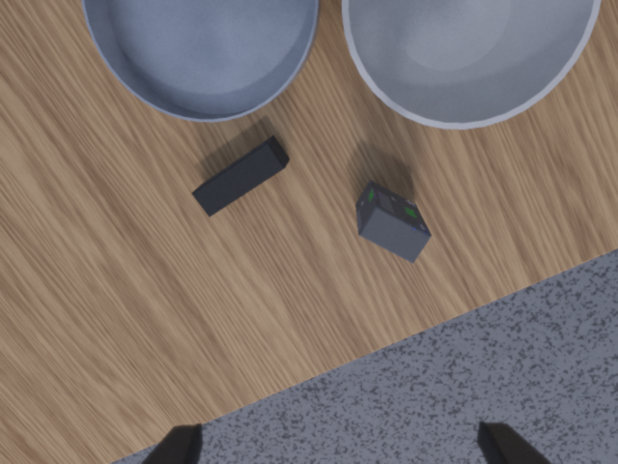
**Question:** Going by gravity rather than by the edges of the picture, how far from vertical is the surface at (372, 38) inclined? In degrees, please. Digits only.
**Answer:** 38

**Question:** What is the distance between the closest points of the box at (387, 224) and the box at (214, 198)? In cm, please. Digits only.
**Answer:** 4.8

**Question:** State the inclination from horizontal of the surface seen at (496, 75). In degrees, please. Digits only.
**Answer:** 49

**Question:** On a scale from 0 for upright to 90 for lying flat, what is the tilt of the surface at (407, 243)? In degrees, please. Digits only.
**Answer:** 90

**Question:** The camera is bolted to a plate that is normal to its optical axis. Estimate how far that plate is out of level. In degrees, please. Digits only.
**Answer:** 20

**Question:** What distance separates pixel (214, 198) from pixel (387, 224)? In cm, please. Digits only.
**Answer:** 9.9

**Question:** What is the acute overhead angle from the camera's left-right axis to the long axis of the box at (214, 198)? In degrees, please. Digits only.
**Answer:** 34

